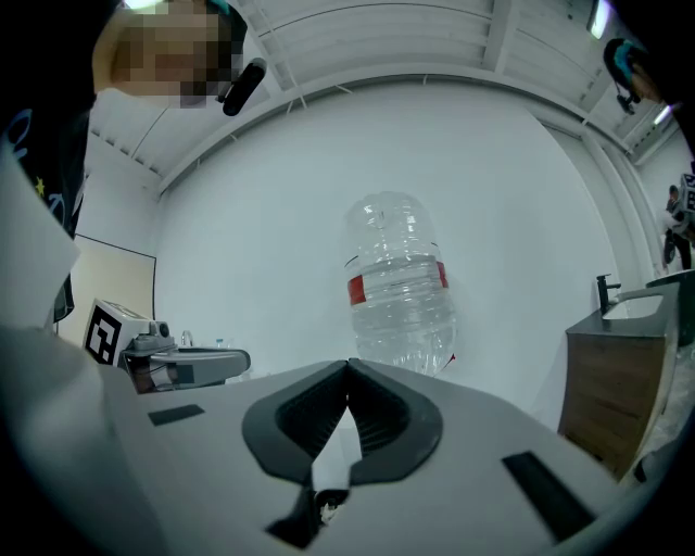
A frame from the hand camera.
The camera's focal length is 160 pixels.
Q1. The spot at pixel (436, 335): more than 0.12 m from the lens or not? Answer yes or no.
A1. Yes.

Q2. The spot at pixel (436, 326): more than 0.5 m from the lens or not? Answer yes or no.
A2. No.

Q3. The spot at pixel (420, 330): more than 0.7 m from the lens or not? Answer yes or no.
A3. No.

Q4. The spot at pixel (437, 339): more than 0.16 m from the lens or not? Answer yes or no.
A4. Yes.

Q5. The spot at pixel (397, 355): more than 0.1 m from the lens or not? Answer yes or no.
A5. Yes.

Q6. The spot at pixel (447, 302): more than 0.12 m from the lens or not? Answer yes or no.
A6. Yes.

